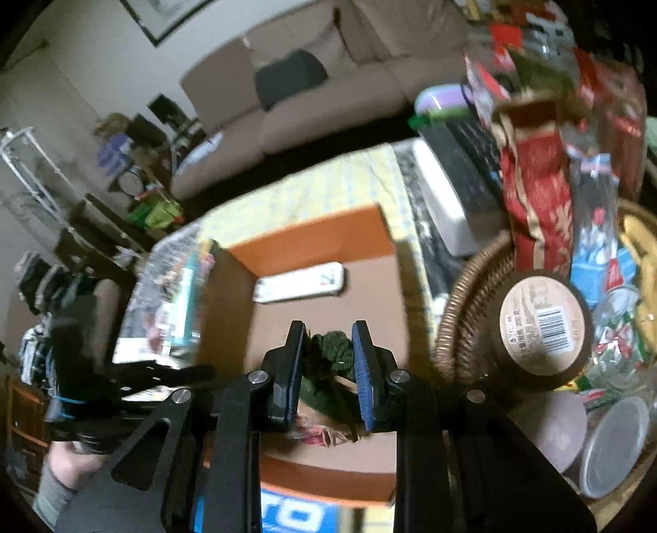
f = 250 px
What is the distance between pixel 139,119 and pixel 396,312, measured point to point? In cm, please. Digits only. 216.3
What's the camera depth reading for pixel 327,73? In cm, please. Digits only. 104.0
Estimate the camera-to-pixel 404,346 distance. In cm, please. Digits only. 27.3
